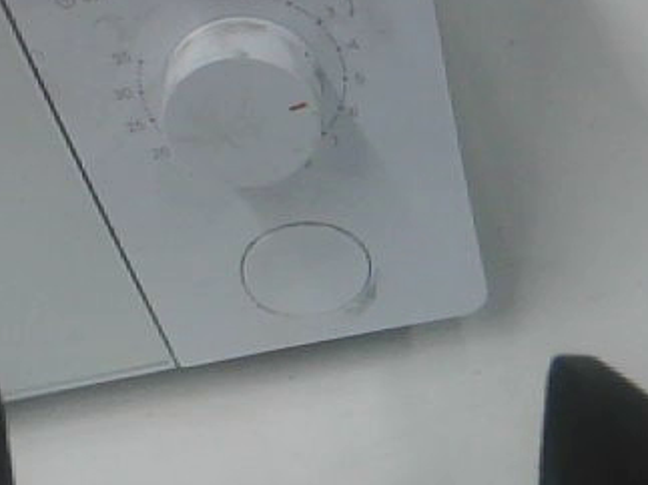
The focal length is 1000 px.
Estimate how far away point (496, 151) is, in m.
0.36
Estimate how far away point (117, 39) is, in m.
0.23
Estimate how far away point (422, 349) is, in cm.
29.8
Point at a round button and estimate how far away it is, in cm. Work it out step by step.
Pixel: (307, 267)
Opposite edges: (242, 278), (369, 260)
Apparent size = √((369 − 242)² + (278 − 260)²) = 128 px
Actual size ≈ 3.5 cm
Distance from the camera = focal length × actual size / apparent size = 1000 × 3.5 / 128 = 27.3 cm
